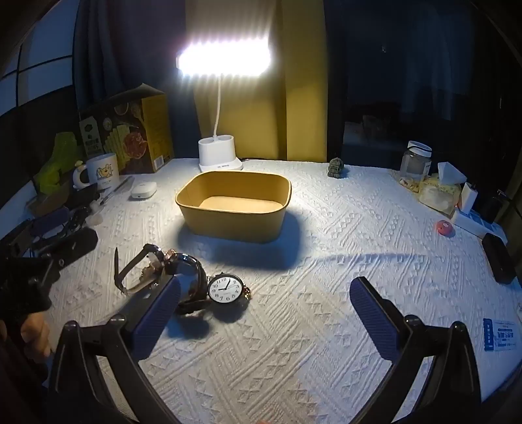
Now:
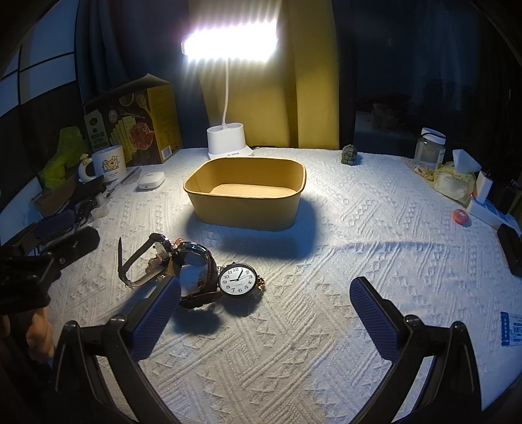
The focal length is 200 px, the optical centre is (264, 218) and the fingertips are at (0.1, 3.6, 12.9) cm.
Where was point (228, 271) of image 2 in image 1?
[216, 281]
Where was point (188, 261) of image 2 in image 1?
[179, 271]
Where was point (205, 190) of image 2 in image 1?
[196, 203]
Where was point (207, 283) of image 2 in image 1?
[197, 292]
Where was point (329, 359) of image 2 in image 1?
[310, 362]
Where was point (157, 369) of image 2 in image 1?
[152, 370]
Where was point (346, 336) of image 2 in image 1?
[326, 342]
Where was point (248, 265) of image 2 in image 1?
[235, 276]
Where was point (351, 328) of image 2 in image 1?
[330, 334]
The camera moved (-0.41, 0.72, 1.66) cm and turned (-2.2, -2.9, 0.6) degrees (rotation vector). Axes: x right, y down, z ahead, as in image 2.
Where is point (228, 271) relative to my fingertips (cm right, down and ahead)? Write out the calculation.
Same point in image 1: (216, 281)
Lens distortion: small
Corrected for the turn = (216, 281) rotated by (2.2, 2.9, -0.6) degrees = (228, 272)
Disparity in y = 272 - 271 = 1 px, too small to triangulate
Depth ≈ 19.6 cm
Right of the camera ≈ -3.7 cm
Down from the camera ≈ 5.5 cm
Offset = (right, down, depth) - fingertips = (-3.7, 5.5, 19.6) - (0.1, 3.6, 12.9) = (-3.8, 1.9, 6.7) cm
Between the fingers? no
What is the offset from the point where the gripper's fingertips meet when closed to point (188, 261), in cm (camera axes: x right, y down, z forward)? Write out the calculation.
Same point in image 1: (179, 271)
Lens distortion: small
Corrected for the turn = (179, 271) rotated by (2.2, 2.9, -0.6) degrees = (192, 263)
Disparity in x = 192 - 188 = 4 px, too small to triangulate
Depth ≈ 21.4 cm
Right of the camera ≈ -8.7 cm
Down from the camera ≈ 5.0 cm
Offset = (right, down, depth) - fingertips = (-8.7, 5.0, 21.4) - (0.1, 3.6, 12.9) = (-8.8, 1.4, 8.5) cm
Between the fingers? no
